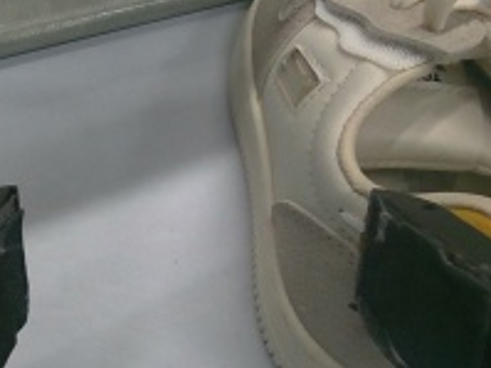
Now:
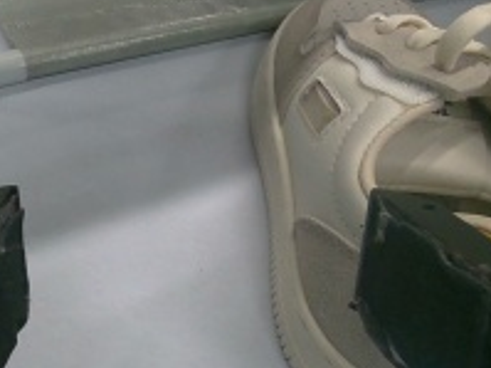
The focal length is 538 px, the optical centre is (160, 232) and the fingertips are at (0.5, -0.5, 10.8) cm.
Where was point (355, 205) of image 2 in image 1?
[334, 187]
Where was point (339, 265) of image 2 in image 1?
[318, 254]
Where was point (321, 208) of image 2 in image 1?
[299, 191]
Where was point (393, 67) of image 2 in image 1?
[376, 30]
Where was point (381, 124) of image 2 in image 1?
[363, 94]
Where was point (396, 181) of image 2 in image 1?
[383, 157]
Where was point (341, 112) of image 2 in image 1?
[320, 82]
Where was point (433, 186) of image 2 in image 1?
[424, 161]
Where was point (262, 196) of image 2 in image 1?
[243, 178]
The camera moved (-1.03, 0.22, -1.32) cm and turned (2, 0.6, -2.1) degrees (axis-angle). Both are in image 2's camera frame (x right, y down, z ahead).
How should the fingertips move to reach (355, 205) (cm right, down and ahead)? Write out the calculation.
Match in image 1: (334, 187)
Lens distortion: small
Corrected for the turn = (334, 187) rotated by (-2, -0.6, 2.1) degrees = (329, 212)
Shift in x = 329 − 355 = -26 px
Pixels from centre = 329 − 160 = 169 px
Depth = (focal length × move right − pixels from centre × move ahead) ÷ shift = (538 × (-1.03) − 169 × (-1.32)) ÷ (-26) = (-554.14 − (-223.08)) ÷ (-26) = -331.06 ÷ (-26) = 12.7 cm
Right of the camera = (x − centre x) × depth ÷ focal length = (355 − 160) × 12.7 ÷ 538 = 4.6 cm
Down from the camera = (y − centre y) × depth ÷ focal length = (205 − 232) × 12.7 ÷ 538 = -0.6 cm
From the fingertips = (right, down, depth) − fingertips = (4.6, -0.6, 12.7) − (0.5, -0.5, 10.8) = (4.1, -0.1, 1.9) cm
Would closing now pinch that exact spot? no
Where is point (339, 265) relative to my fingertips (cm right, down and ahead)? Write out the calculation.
Match in image 1: (318, 254)
Lens distortion: small
Corrected for the turn = (318, 254) rotated by (-2, -0.6, 2.1) degrees = (311, 278)
Shift in x = 311 − 339 = -28 px
Pixels from centre = 311 − 160 = 151 px
Depth = (focal length × move right − pixels from centre × move ahead) ÷ shift = (538 × (-1.03) − 151 × (-1.32)) ÷ (-28) = (-554.14 − (-199.32)) ÷ (-28) = -354.82 ÷ (-28) = 12.7 cm
Right of the camera = (x − centre x) × depth ÷ focal length = (339 − 160) × 12.7 ÷ 538 = 4.2 cm
Down from the camera = (y − centre y) × depth ÷ focal length = (265 − 232) × 12.7 ÷ 538 = 0.8 cm
From the fingertips = (right, down, depth) − fingertips = (4.2, 0.8, 12.7) − (0.5, -0.5, 10.8) = (3.7, 1.3, 1.9) cm
Would closing now pinch that exact spot? maybe
